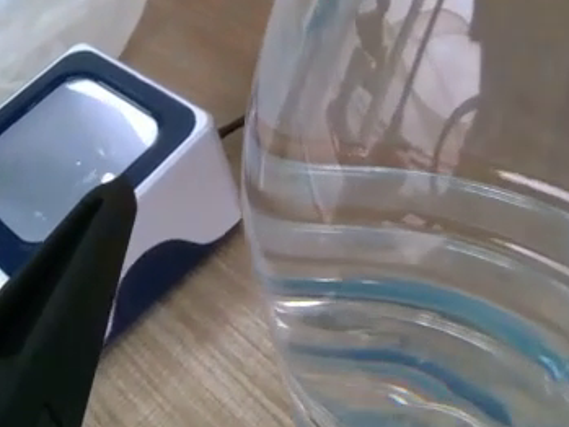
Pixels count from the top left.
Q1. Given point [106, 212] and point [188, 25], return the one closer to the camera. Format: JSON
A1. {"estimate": "point [106, 212]"}

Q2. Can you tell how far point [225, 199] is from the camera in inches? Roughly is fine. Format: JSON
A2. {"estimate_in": 9}

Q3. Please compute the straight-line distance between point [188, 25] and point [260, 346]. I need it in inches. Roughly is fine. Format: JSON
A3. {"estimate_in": 9}

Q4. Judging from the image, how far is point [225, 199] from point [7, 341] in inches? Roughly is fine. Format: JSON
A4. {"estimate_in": 6}

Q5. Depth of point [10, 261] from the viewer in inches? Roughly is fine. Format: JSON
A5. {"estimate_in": 8}

